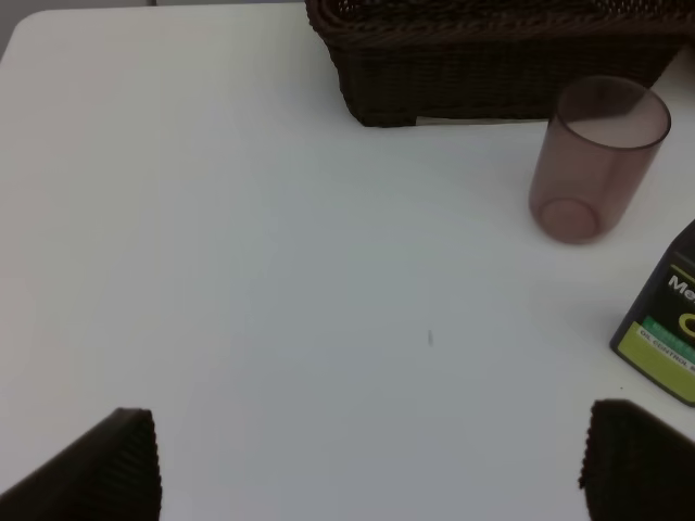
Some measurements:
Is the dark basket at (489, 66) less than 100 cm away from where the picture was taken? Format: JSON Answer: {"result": true}
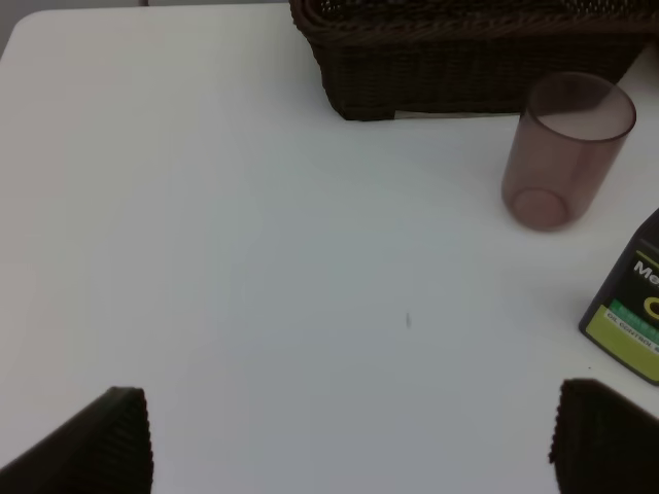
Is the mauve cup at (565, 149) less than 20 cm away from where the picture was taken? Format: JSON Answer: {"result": false}
